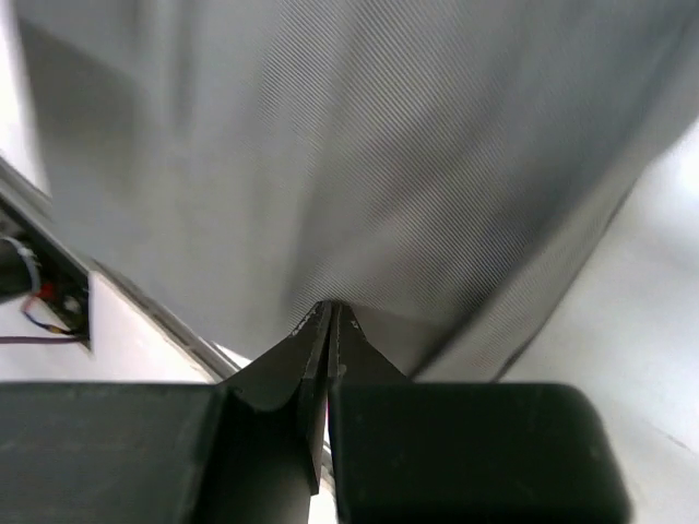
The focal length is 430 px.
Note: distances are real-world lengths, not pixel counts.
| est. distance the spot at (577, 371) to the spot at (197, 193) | 7.7 inches. |
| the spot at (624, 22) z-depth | 4.5 inches. |
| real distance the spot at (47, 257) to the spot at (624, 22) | 20.2 inches. |
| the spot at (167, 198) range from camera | 9.3 inches. |
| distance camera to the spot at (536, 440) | 1.2 inches. |
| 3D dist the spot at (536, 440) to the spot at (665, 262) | 5.9 inches. |
